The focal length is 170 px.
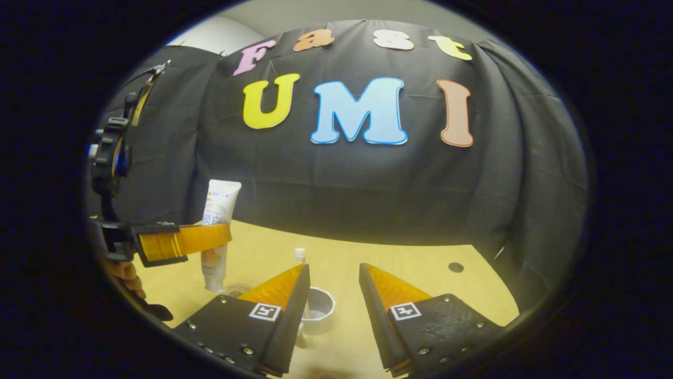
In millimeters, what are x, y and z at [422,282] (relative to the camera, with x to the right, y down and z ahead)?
(209, 249, 330)

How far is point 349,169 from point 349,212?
0.603 feet

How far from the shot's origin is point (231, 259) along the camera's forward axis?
376mm

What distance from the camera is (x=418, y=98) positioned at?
17.84 inches

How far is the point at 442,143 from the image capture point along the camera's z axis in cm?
47.3

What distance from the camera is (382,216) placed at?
0.603 meters

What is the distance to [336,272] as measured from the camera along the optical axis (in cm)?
38.9

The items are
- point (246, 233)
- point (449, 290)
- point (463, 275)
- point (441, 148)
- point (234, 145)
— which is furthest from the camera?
point (234, 145)

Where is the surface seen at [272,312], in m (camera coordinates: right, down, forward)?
(-0.033, 0.067, 0.060)

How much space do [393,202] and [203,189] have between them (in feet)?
3.136

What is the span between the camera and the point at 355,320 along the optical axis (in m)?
0.237

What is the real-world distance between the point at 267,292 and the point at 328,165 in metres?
0.563

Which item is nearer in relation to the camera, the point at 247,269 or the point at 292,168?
the point at 247,269

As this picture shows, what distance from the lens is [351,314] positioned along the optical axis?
253mm

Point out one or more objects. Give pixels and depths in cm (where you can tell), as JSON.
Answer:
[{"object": "toothbrush", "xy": [299, 256]}, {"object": "coaster", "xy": [237, 289], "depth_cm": 27.3}, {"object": "cup", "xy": [318, 308]}]

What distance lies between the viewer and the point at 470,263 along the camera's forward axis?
1.180ft

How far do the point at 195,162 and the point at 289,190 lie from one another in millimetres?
715

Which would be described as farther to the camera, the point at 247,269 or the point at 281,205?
the point at 281,205
